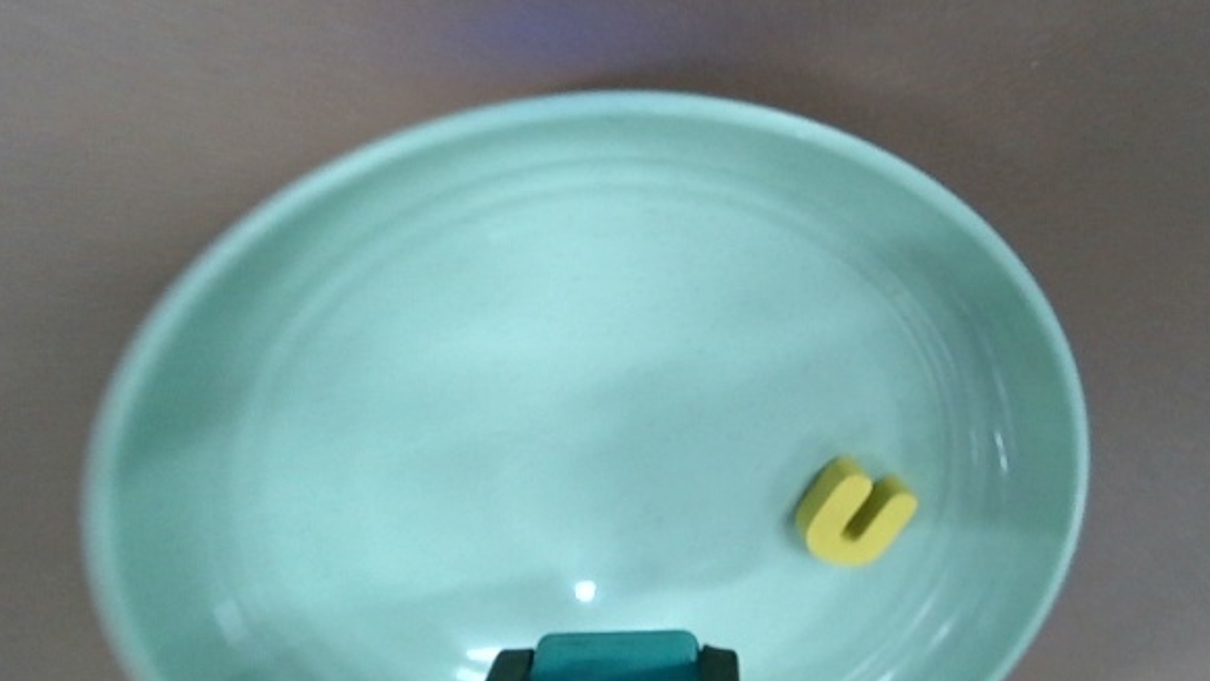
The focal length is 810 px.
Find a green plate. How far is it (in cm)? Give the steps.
Pixel: (312, 422)
Opposite edges: (93, 438), (1087, 438)
Span in the image = 1087 − 93 = 994 px
Actual span ≈ 18.3 cm
Depth = focal length × actual span ÷ span in the image = 810 × 18.3 ÷ 994 = 14.9 cm
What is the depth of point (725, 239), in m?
0.154
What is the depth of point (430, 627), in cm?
19.4
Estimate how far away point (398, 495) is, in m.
0.174
